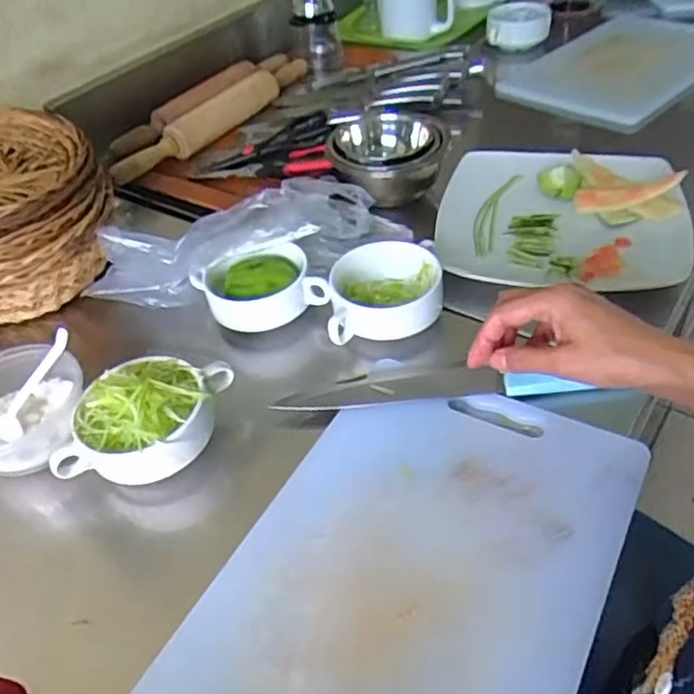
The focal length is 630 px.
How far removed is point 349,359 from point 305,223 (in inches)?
5.21

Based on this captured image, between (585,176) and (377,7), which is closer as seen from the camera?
(585,176)

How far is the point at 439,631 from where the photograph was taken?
38.7 centimetres

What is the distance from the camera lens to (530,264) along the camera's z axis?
638 mm

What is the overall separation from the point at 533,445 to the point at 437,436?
0.238ft

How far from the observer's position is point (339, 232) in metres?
0.615

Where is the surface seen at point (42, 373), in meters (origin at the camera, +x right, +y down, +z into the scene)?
(-0.259, 0.023, 0.541)

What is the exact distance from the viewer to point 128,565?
0.460 meters

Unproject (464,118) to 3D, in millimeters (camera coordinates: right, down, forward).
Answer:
(187, -364, 1006)

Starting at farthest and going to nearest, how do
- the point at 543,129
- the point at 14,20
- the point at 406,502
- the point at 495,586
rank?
1. the point at 543,129
2. the point at 14,20
3. the point at 406,502
4. the point at 495,586

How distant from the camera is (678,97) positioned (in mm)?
1026

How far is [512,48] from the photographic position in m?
1.206

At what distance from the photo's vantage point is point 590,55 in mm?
1147

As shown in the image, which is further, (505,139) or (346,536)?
(505,139)

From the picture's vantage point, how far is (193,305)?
2.113ft

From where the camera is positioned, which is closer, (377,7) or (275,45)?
(275,45)

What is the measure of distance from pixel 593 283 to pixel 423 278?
0.159m

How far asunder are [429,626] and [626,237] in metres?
0.464

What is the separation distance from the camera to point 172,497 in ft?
1.664

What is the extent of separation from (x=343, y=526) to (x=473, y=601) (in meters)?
0.100

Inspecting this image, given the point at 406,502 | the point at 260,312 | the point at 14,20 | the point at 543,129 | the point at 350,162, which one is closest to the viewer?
the point at 406,502

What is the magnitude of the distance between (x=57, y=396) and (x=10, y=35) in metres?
0.508

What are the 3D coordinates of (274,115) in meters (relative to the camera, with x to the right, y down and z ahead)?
(-0.104, -0.331, 0.907)
